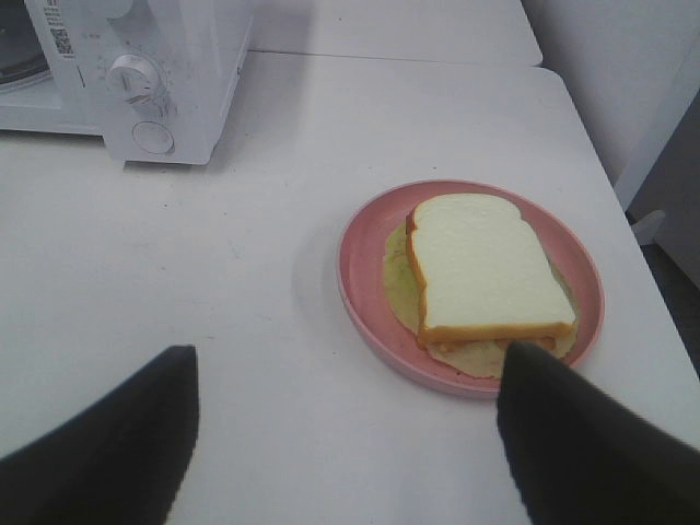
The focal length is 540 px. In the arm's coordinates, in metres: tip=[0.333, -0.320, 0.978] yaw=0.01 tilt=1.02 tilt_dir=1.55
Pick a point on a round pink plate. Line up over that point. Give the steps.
Round pink plate: at (366, 287)
Spot straight below the gripper: below the picture
Gap right in the picture ≈ 0.036 m
Gap up in the picture ≈ 0.193 m
Picture right, in the arm's axes = (cos(yaw), sin(yaw)) = (cos(0.01), sin(0.01)) = (1.000, 0.010)
Picture up, in the arm's axes = (-sin(yaw), cos(yaw)) = (-0.010, 1.000)
Move = gap right × picture right + gap up × picture up = 0.036 × (1.000, 0.010) + 0.193 × (-0.010, 1.000) = (0.034, 0.193) m
Goal = tip + move = (0.333, -0.320) + (0.034, 0.193) = (0.367, -0.127) m
Length of the move = √(0.034² + 0.193²) = 0.196 m
Lined up before moving (within 0.02 m)? 0.196 ≥ 0.02, so no
